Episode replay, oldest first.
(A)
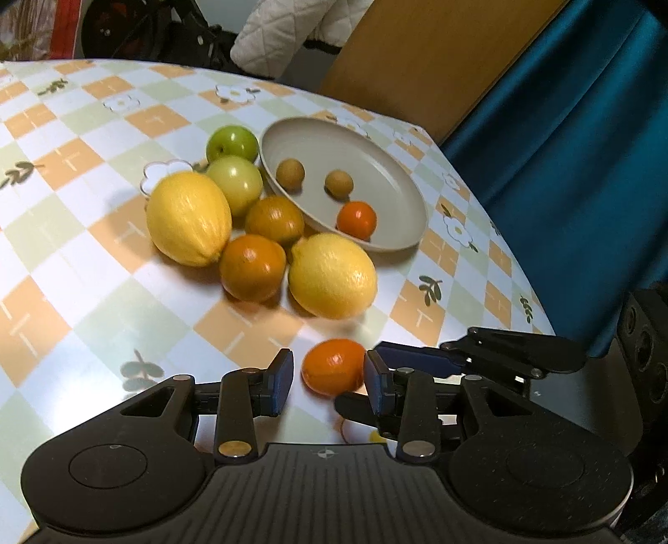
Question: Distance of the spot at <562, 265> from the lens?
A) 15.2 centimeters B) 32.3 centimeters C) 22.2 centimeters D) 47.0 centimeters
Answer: D

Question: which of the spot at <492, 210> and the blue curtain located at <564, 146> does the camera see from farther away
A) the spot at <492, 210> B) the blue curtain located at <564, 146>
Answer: A

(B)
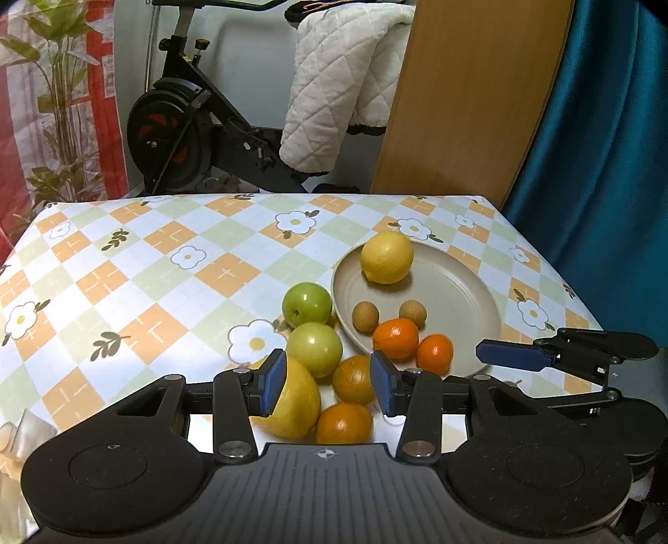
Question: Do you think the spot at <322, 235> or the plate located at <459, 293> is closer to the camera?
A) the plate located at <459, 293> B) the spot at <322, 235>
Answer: A

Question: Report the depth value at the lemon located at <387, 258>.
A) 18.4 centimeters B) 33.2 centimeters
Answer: B

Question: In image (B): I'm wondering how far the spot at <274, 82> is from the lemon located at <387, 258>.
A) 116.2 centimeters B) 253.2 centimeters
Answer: A

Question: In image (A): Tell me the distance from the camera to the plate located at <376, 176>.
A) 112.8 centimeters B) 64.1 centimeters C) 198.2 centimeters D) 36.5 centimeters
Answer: D

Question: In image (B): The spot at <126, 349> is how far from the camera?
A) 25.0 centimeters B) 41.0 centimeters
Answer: A

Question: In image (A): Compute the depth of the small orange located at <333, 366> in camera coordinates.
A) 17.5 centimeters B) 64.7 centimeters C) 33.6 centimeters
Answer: A

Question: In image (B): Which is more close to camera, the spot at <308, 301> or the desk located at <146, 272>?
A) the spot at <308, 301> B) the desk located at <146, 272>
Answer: A

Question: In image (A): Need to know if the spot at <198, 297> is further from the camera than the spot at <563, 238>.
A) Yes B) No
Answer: B

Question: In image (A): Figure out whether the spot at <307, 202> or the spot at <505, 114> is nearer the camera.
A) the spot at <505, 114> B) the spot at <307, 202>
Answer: B

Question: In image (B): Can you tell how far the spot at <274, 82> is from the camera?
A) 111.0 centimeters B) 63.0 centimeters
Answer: A

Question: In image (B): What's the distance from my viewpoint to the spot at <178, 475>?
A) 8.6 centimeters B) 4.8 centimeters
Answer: B

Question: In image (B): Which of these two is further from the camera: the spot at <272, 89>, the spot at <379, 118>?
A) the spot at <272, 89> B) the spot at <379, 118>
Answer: A

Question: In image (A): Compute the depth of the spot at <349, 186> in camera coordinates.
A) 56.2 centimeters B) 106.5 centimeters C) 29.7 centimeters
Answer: C

